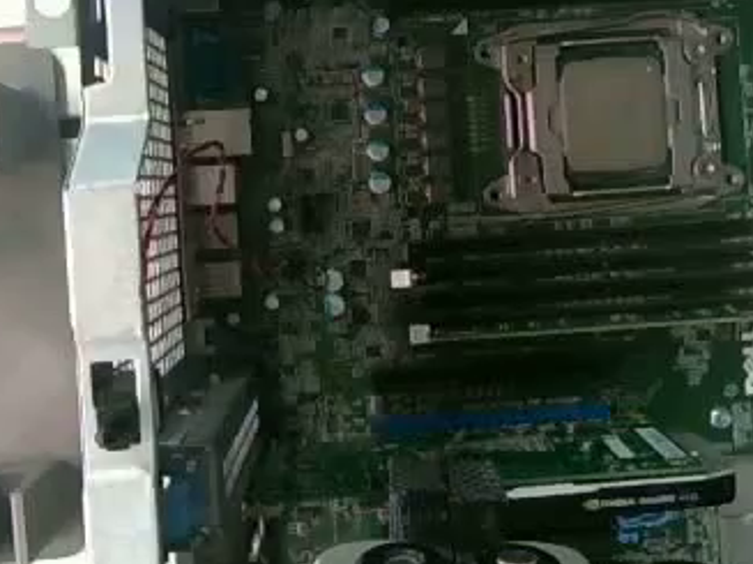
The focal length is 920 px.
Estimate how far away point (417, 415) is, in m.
0.353
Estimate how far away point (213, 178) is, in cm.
32.7
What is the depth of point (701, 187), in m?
0.357
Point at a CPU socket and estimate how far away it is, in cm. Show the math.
Pixel: (611, 116)
Edges: (502, 121), (716, 107)
Apparent size = sqrt((716 - 502)^2 + (121 - 107)^2) = 214 px
Physical size: about 8.4 cm
Depth = focal length * physical size / apparent size = 920 * 8.4 / 214 = 36.1 cm
